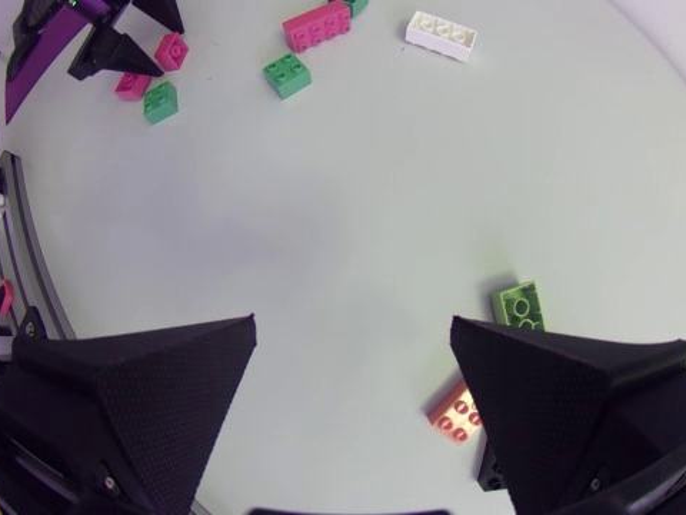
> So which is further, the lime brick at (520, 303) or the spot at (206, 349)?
lime brick at (520, 303)
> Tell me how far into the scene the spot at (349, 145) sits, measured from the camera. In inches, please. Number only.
9.9
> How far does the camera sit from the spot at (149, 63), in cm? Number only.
23.3
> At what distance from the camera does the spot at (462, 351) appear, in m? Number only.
0.104
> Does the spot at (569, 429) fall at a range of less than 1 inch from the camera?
nope
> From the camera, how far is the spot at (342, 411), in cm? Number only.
22.5
